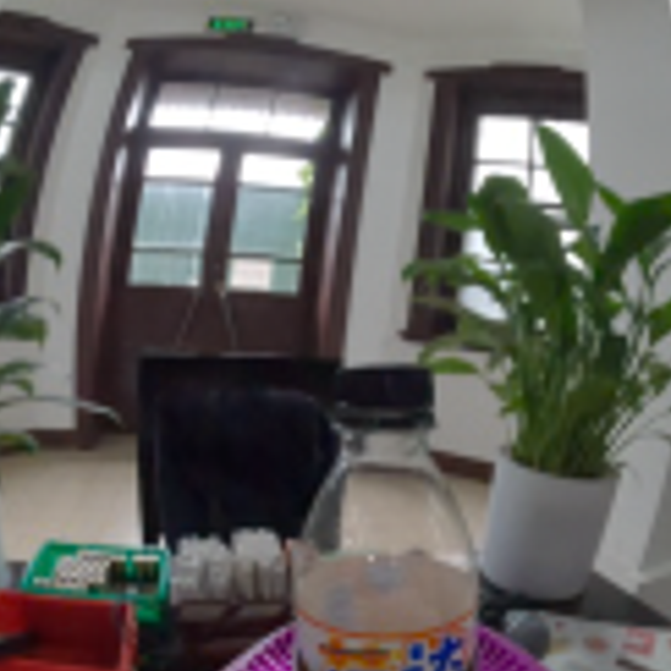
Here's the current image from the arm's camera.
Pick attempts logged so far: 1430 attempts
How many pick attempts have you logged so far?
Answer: I have logged 1430 pick attempts so far.
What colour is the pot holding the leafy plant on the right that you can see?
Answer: White
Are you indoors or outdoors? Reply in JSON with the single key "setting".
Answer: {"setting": "indoors"}
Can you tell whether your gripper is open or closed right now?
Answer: No, my gripper's fingers can't be seen in this view, so I can't tell whether it is open or closed.
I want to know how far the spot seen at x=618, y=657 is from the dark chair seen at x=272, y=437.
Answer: About 0.672 meters apart.
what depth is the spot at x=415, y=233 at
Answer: Maybe 3.351 meters.
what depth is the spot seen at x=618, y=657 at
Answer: About 0.336 meters.
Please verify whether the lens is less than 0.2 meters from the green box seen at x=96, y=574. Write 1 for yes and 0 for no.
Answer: 0
